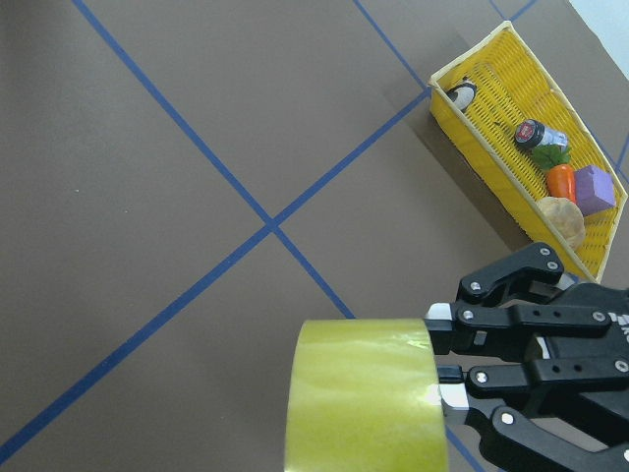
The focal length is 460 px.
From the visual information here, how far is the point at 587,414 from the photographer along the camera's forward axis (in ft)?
0.635

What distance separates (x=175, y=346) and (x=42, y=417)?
0.357 feet

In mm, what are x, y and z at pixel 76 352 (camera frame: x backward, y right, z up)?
(-362, -189, -91)

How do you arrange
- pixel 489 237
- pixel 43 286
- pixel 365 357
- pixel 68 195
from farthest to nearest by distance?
pixel 489 237, pixel 68 195, pixel 43 286, pixel 365 357

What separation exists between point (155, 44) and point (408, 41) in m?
0.429

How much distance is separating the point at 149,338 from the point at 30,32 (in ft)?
1.023

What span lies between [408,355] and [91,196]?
0.349 meters

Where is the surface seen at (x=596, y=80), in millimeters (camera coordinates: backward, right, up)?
(-1116, 692, 388)

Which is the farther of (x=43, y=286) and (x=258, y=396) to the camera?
(x=258, y=396)

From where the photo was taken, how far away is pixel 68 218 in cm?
39.3

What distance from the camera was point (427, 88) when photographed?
2.400 feet

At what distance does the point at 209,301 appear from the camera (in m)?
0.431

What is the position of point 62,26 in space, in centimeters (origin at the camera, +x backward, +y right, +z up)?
(-44.9, -24.9, 21.0)

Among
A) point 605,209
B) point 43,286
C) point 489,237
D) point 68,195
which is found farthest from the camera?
point 605,209

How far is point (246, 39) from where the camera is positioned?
1.862ft

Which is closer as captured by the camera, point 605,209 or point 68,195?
point 68,195

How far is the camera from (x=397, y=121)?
66.5cm

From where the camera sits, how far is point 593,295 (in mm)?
227

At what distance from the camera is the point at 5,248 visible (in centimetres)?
36.2

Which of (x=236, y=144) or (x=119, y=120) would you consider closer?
(x=119, y=120)

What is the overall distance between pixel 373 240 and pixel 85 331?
1.086 ft

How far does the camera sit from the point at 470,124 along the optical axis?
659 mm

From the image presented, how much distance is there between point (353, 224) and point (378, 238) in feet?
0.130
